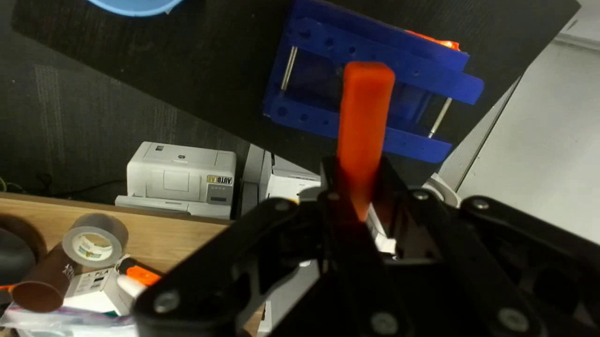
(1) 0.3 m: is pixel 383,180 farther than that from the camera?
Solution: No.
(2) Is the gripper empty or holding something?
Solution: Holding something.
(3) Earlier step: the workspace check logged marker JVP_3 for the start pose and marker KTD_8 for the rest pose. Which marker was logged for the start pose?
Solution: The marker logged for the start pose was JVP_3.
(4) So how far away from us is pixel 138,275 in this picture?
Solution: 0.877 m.
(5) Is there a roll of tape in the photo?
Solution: Yes, at the lower left.
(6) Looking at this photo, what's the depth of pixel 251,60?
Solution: 0.365 m.
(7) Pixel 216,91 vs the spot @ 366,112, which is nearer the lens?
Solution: The spot @ 366,112.
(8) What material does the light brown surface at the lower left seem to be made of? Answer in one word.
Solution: Wood
